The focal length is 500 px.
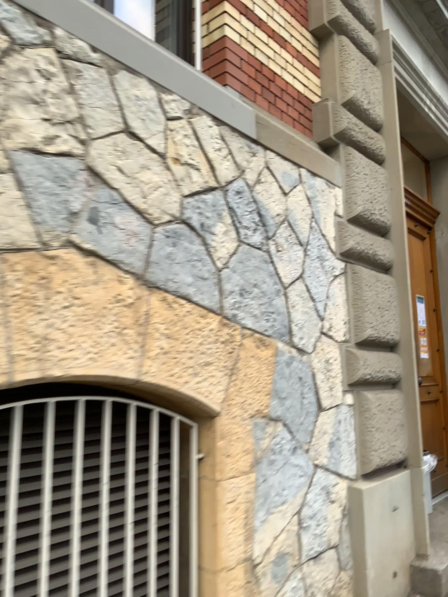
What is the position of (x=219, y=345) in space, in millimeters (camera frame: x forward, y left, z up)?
(2119, 16, -227)

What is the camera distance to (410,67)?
4.03 m

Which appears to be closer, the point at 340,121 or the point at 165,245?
the point at 165,245

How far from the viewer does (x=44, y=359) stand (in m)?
1.50

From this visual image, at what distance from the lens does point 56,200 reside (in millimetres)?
1623

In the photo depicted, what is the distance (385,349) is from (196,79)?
1.97 metres

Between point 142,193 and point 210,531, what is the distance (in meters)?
1.36

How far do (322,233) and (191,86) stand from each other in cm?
117

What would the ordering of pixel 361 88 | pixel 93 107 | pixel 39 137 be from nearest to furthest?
pixel 39 137 → pixel 93 107 → pixel 361 88

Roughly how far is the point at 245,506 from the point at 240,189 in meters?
1.44

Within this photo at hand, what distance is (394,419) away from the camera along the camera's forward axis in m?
3.12

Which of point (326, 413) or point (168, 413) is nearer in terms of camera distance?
point (168, 413)

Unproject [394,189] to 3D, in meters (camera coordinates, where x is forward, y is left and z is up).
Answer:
(3.43, -1.18, 0.71)

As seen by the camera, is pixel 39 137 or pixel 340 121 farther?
pixel 340 121

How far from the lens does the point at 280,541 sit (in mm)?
2287

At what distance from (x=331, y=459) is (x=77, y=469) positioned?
1507mm

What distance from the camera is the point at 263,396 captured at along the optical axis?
2.32 meters

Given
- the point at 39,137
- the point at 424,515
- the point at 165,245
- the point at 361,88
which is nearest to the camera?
the point at 39,137

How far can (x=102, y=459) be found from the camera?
1719 millimetres

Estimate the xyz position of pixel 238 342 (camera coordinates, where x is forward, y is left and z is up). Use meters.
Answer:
(2.22, -0.07, -0.23)

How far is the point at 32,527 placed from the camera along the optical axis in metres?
1.69

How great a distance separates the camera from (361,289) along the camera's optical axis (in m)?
3.06

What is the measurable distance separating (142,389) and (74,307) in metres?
0.46
